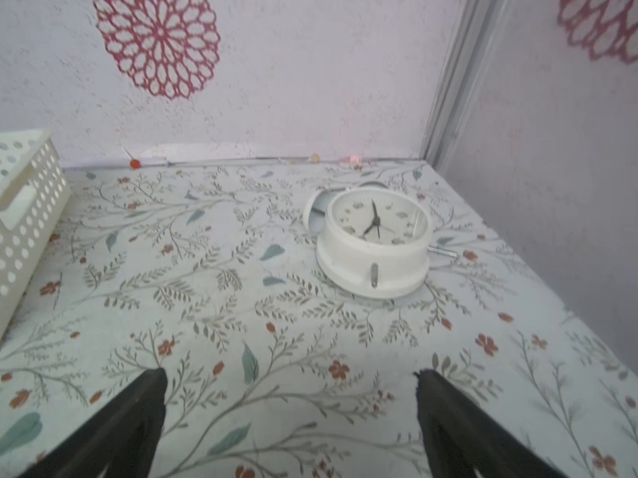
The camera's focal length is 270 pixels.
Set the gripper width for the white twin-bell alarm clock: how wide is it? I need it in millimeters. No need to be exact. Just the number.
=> 100
